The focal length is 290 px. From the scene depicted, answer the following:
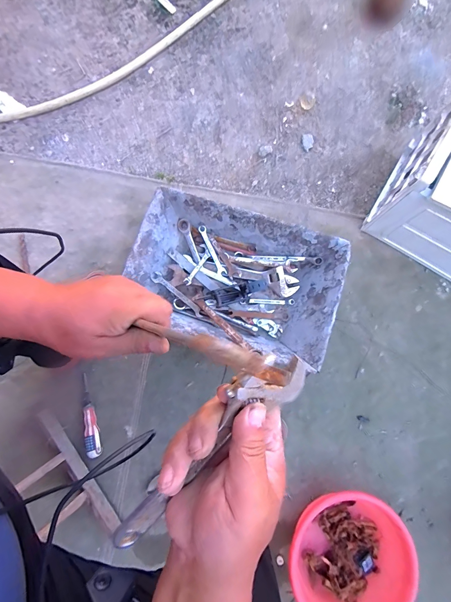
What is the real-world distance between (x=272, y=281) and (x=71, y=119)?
0.76m

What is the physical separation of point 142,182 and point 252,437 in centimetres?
80.4

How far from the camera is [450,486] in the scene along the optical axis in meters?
0.71

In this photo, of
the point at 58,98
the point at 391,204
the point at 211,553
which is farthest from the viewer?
the point at 58,98

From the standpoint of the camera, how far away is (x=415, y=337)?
29.32 inches

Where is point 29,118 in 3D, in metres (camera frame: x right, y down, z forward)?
(-0.574, -0.535, 0.861)

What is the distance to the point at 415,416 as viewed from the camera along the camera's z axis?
0.72 meters

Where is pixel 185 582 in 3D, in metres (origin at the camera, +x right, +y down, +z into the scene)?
(-0.027, 0.188, 0.197)

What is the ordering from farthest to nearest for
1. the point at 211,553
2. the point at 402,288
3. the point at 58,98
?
the point at 58,98 → the point at 402,288 → the point at 211,553

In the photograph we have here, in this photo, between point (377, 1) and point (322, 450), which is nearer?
point (322, 450)

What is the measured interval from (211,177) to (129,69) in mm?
413

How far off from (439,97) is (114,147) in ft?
3.14

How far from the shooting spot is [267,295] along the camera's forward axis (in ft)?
2.48

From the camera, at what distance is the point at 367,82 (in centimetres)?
86.0

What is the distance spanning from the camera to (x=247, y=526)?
17.8 cm

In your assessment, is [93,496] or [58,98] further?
[58,98]

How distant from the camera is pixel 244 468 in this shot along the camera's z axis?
184mm

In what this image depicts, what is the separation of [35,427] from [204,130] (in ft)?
2.95

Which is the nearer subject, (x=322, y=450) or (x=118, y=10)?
(x=322, y=450)

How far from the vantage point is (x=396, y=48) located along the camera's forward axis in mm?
865

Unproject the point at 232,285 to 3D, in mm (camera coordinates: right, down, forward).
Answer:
(17, -38, 736)

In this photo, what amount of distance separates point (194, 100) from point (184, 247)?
0.46m

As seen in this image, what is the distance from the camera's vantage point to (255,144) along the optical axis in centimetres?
84.2
